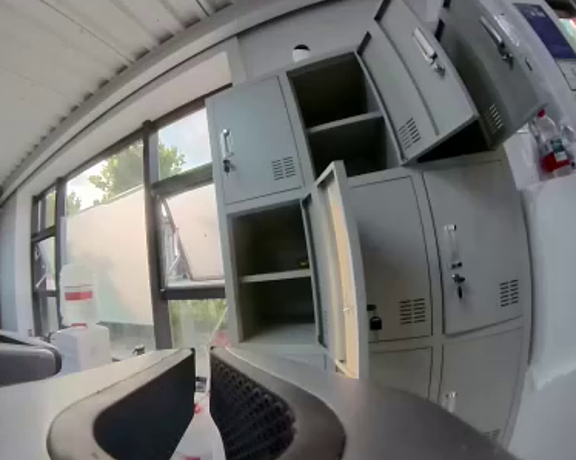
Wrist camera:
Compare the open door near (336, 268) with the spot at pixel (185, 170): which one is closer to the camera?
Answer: the open door near (336, 268)
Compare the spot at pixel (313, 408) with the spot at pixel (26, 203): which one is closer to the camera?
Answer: the spot at pixel (313, 408)
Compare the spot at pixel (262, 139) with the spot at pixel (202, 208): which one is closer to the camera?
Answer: the spot at pixel (262, 139)
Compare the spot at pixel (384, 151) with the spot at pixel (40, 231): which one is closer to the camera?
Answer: the spot at pixel (384, 151)
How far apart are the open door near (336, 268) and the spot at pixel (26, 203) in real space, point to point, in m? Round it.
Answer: approximately 4.2 m
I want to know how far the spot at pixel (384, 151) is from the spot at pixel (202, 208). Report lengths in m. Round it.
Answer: approximately 1.3 m
